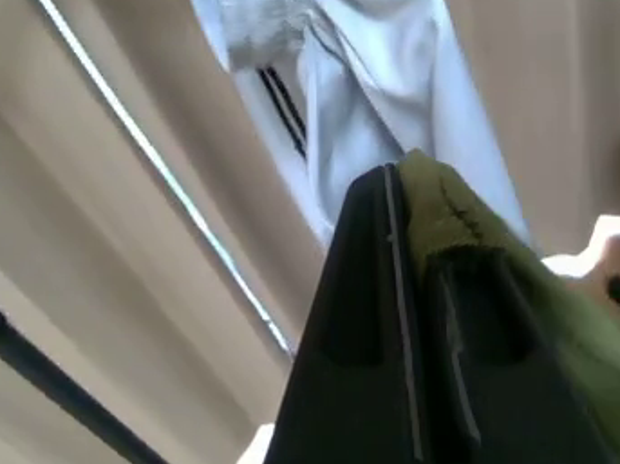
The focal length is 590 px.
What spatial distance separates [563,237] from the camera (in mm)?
953

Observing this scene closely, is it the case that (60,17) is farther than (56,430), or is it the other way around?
(56,430)

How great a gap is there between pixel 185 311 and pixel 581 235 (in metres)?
0.656

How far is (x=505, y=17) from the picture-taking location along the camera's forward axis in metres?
0.688

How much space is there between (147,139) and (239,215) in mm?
152

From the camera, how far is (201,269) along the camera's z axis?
759 mm

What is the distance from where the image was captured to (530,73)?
2.447ft

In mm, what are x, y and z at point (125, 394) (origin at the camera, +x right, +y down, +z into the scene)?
(-245, 218, 817)

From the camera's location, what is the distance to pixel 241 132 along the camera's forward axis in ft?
2.237

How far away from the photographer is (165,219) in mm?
704

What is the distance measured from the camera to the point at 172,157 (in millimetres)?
668

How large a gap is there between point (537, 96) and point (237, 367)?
1.877ft

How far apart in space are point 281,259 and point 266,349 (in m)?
0.160

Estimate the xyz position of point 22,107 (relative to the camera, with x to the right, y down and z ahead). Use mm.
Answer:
(-269, -118, 572)

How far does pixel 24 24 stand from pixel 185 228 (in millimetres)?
279

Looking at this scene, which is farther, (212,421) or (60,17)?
(212,421)

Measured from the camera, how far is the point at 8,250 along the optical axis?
0.654 m

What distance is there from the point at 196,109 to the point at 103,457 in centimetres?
54.9

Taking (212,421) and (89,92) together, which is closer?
(89,92)

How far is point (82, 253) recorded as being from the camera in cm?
69.8

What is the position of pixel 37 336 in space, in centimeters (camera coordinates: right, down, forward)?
(-31.4, 12.1, 71.1)
